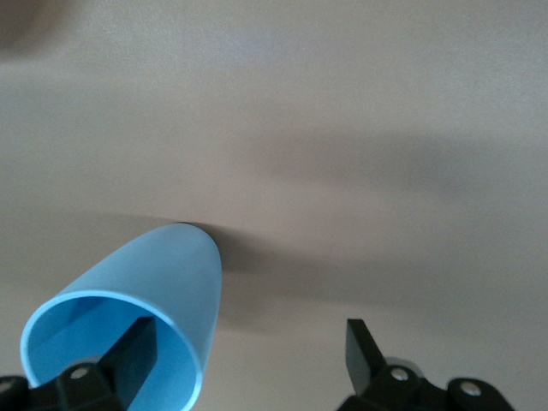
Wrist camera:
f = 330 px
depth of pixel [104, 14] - 0.192 metres
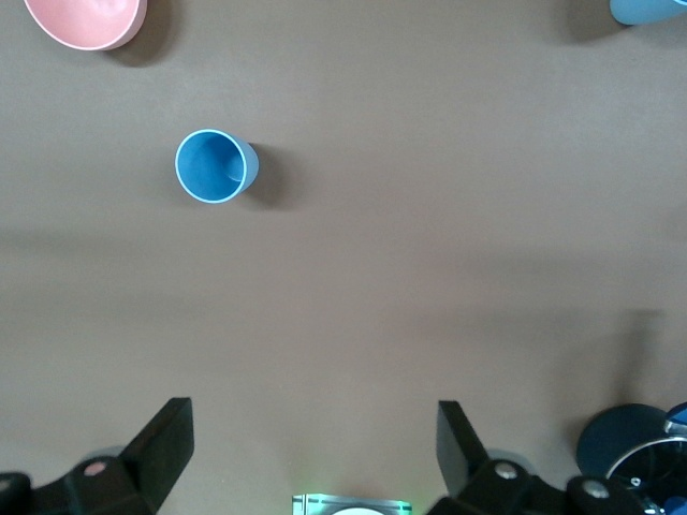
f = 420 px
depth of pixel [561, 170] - 0.533 metres
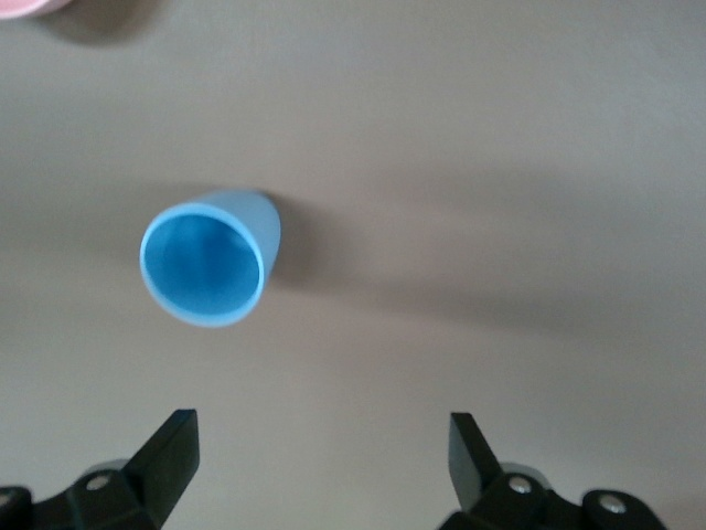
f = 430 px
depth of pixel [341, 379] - 0.419 metres
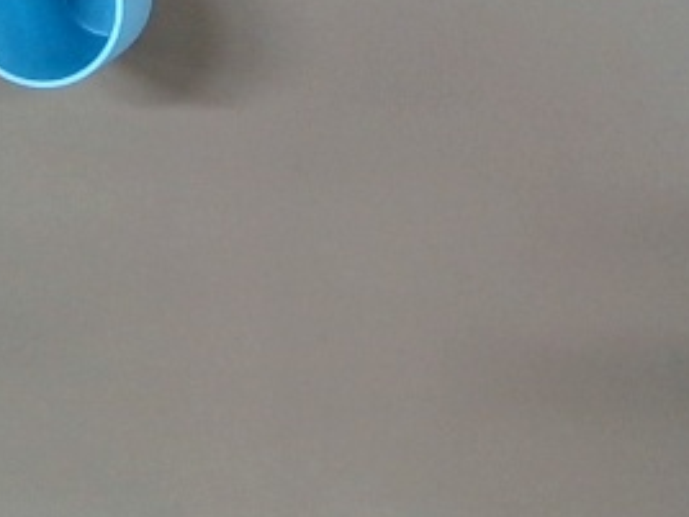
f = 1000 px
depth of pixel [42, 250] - 0.597 metres
